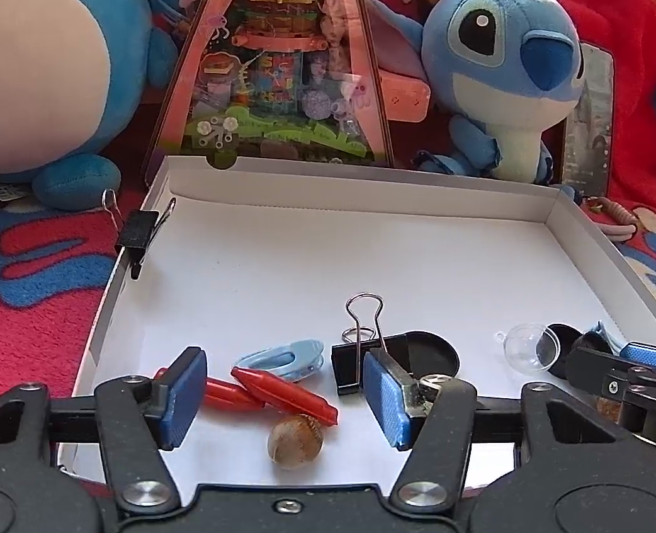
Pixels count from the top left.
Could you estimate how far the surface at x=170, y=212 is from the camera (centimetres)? around 27.8 centimetres
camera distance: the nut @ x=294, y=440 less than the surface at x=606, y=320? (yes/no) yes
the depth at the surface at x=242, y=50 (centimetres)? around 28.6 centimetres
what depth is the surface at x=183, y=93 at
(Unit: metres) around 0.287 metres
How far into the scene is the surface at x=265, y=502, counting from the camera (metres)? around 0.060 metres
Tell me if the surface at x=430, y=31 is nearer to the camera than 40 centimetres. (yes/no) yes
